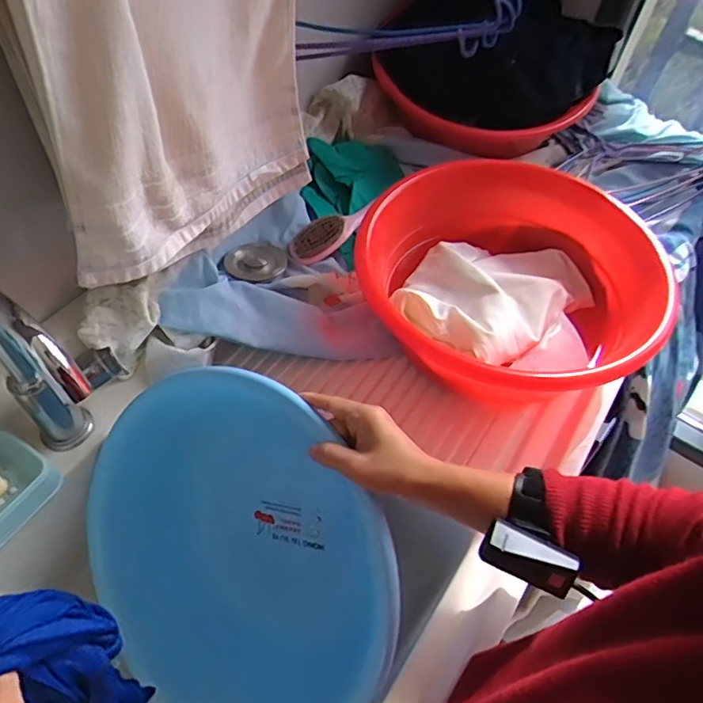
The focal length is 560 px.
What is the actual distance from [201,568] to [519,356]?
44.7 cm

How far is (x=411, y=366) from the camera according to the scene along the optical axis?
677 millimetres

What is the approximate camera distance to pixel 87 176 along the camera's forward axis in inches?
17.15

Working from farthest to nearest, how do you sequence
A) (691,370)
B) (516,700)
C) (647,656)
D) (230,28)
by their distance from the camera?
(691,370) → (230,28) → (516,700) → (647,656)

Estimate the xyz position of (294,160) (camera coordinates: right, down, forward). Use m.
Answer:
(-0.066, -0.223, 0.651)

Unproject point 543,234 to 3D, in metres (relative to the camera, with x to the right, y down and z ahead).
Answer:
(0.259, -0.158, 0.754)

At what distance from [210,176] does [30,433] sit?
0.34 m

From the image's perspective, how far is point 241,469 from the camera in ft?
2.12

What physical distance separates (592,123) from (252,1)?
647 mm

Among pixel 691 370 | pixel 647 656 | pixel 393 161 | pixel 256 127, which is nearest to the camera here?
pixel 647 656

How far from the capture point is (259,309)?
27.13 inches

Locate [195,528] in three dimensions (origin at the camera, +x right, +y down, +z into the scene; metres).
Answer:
(-0.184, 0.209, 0.659)

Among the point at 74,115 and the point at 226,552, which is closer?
the point at 74,115

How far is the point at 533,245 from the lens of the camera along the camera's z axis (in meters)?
0.78

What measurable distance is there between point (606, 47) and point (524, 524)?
748 millimetres

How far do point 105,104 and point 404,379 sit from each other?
0.43 meters

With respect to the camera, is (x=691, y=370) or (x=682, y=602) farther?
(x=691, y=370)

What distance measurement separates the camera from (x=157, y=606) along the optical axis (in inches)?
25.55

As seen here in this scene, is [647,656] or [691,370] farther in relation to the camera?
[691,370]

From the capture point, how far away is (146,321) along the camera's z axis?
2.109 ft

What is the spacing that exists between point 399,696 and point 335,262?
53.3 centimetres

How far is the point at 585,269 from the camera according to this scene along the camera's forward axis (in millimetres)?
733

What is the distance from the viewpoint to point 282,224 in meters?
0.78
